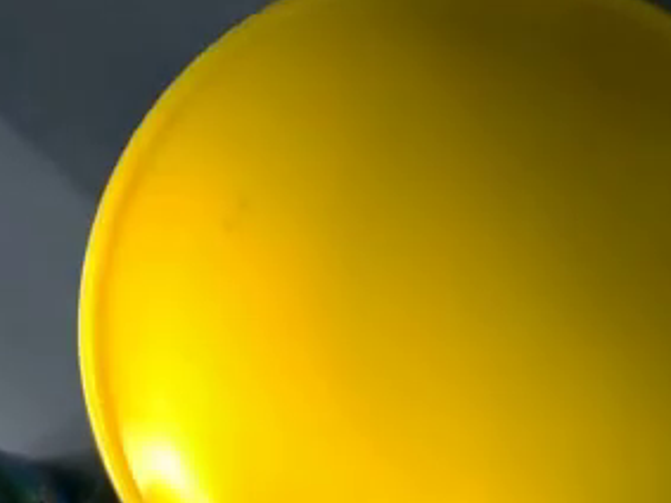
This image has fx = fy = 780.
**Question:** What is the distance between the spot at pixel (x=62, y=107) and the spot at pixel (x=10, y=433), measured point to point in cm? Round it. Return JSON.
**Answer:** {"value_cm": 15}

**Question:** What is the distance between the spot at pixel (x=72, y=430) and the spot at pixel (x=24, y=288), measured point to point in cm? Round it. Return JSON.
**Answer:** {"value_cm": 7}

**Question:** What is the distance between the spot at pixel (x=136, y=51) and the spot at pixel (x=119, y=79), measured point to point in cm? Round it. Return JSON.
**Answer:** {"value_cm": 2}

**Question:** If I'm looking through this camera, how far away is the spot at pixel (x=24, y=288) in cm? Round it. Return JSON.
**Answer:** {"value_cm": 32}

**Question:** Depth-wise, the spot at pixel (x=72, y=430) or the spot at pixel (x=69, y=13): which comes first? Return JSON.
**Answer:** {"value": "spot at pixel (x=72, y=430)"}

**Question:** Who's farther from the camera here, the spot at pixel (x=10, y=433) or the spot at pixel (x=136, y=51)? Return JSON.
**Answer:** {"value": "spot at pixel (x=136, y=51)"}

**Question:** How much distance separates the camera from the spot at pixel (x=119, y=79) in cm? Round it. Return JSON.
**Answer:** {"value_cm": 36}

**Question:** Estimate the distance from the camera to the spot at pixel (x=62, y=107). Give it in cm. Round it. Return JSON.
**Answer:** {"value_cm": 36}

